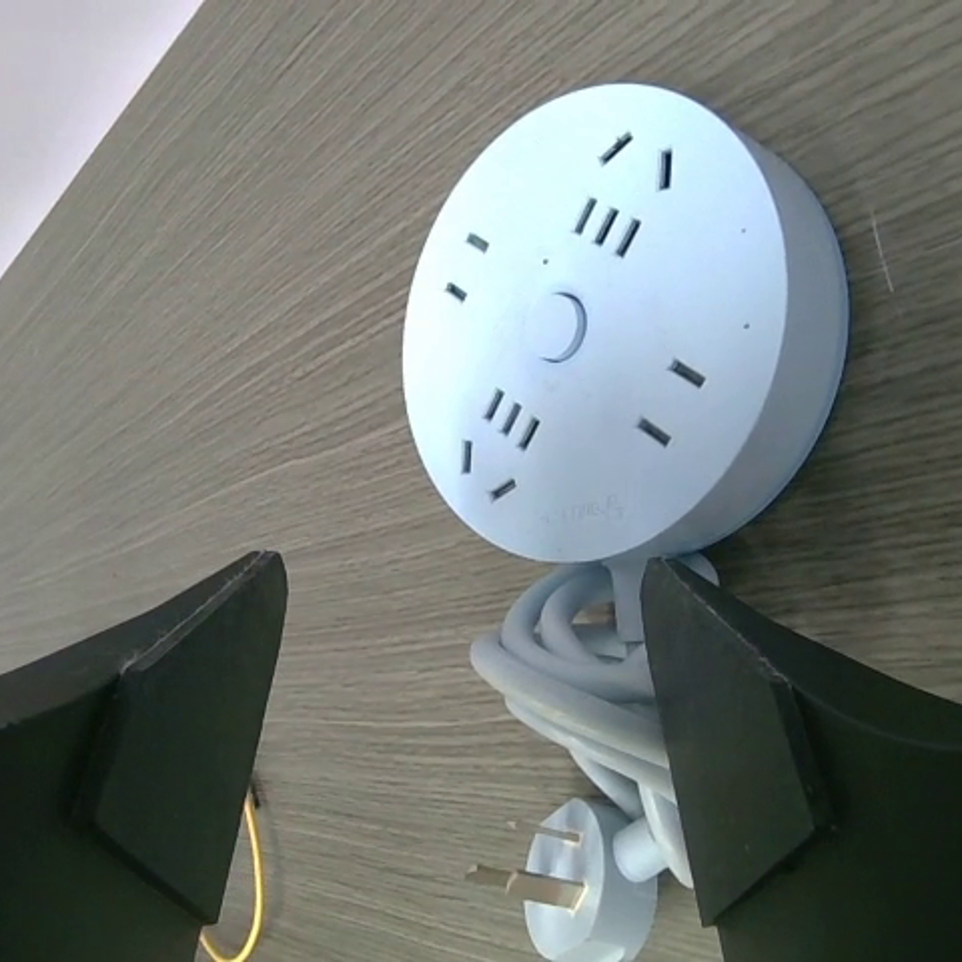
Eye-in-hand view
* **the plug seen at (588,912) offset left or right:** 28 millimetres to the right
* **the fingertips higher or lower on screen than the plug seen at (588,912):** higher
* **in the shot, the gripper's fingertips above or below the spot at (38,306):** below
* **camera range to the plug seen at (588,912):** 173 millimetres
